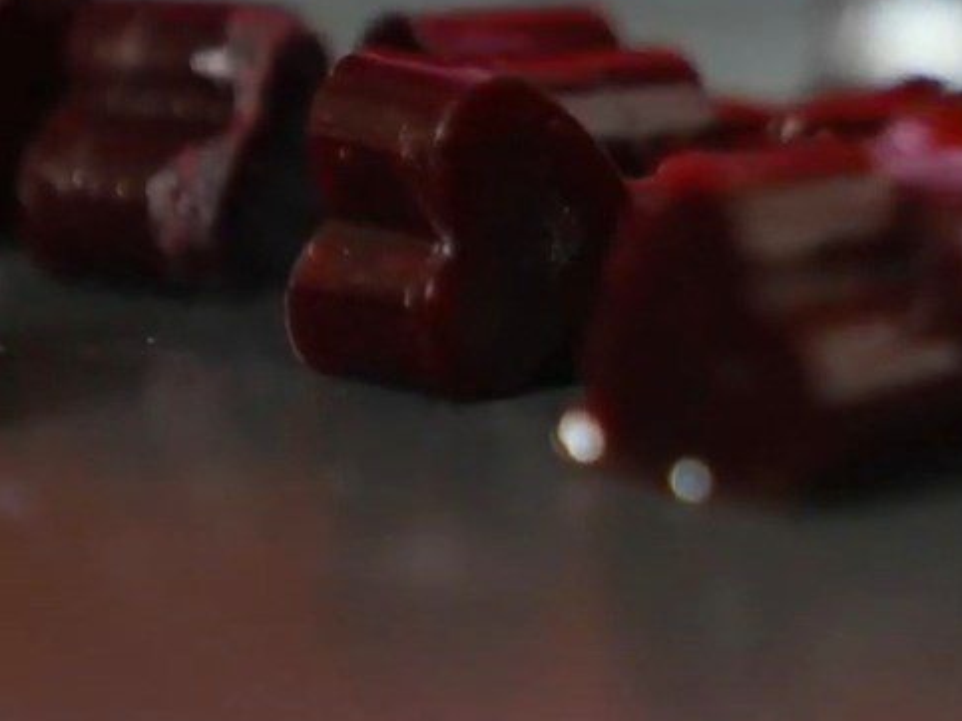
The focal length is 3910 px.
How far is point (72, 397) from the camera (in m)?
0.18
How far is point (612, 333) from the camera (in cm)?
16.1
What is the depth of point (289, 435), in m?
0.17
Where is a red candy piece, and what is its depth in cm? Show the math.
Position in the image: (769, 327)
Opposite edges: (562, 419), (929, 279)
Span in the image = sqrt((929 - 562)^2 + (419 - 279)^2) = 393 px
True span: about 1.6 cm
Depth = focal length * true span / span in the image = 3910 * 1.6 / 393 = 15.9 cm
